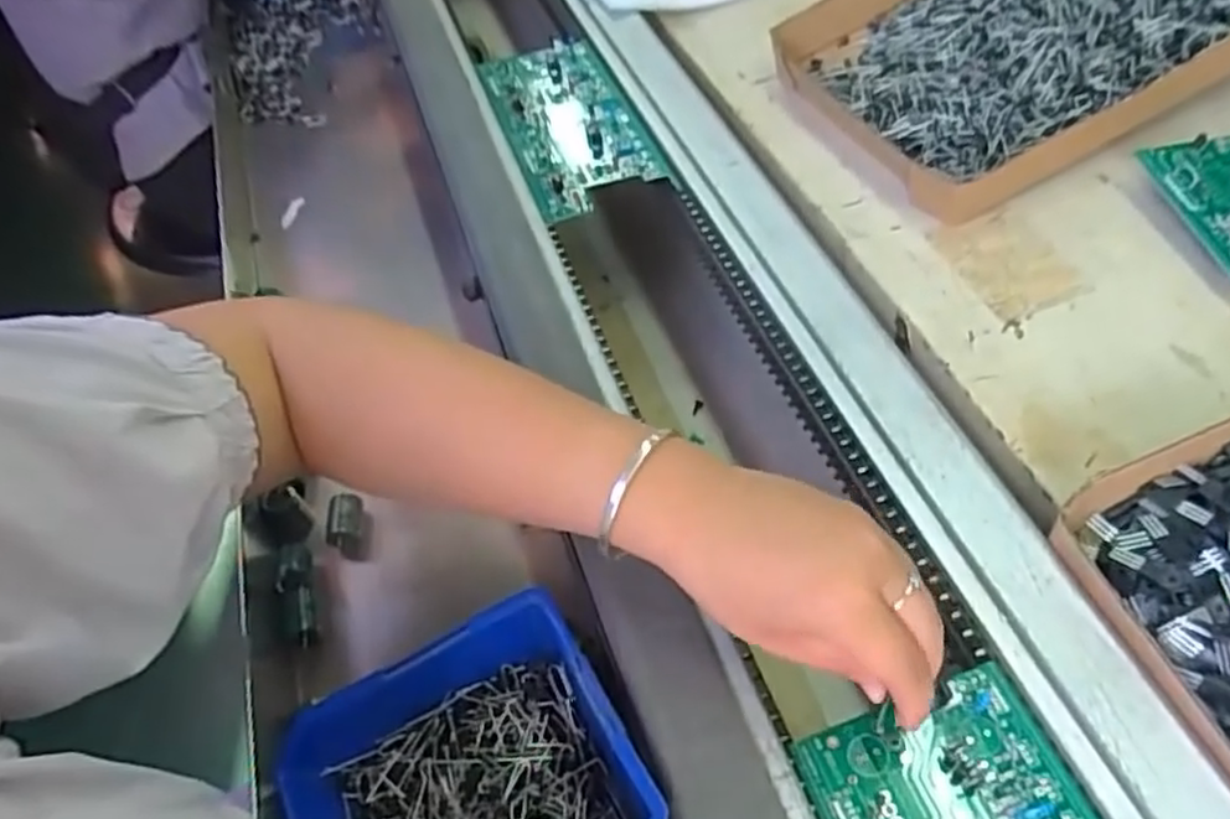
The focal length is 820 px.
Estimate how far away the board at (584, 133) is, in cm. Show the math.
Opposite edges: (514, 55), (587, 213)
Physical span ≈ 13.0 cm
Span in pixels = √((587 − 514)² + (213 − 55)²) = 174 px
Distance = focal length × physical span ÷ span in pixels = 820 × 13.0 ÷ 174 = 61.3 cm
